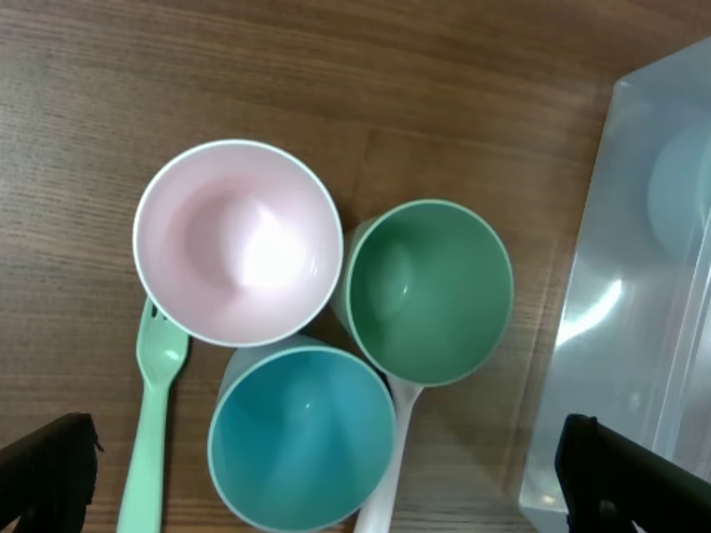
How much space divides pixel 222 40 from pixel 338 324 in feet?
0.53

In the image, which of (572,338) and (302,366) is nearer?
(302,366)

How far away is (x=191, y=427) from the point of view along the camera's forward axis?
0.835 feet

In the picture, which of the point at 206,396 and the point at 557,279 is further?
the point at 557,279

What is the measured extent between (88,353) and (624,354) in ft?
0.93

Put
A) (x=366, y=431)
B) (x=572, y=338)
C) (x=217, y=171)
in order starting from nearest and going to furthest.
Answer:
(x=217, y=171)
(x=366, y=431)
(x=572, y=338)

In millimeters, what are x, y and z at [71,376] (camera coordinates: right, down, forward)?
(-144, 56, 234)

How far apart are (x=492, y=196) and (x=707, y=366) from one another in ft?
0.72

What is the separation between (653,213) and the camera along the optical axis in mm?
266

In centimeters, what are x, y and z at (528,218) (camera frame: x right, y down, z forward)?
(10.8, -3.0, 30.7)

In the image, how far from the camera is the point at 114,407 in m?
0.24

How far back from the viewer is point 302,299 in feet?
0.67

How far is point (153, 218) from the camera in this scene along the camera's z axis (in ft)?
0.57

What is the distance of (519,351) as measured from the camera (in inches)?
12.33

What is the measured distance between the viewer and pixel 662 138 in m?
0.27

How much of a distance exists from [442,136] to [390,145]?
0.03 metres

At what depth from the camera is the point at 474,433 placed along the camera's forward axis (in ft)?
1.01

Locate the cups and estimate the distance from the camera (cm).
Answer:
(427,289), 26.7 cm
